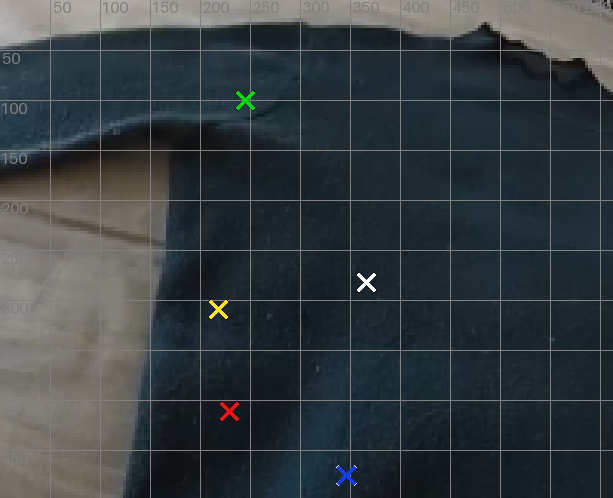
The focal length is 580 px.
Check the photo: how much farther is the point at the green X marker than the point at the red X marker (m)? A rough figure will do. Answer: 0.12 m.
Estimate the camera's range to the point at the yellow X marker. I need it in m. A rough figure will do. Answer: 0.21 m.
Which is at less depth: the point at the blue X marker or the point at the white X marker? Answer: The point at the blue X marker.
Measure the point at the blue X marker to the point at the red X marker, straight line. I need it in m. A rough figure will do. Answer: 0.04 m.
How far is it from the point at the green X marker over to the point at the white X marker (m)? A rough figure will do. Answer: 0.13 m.
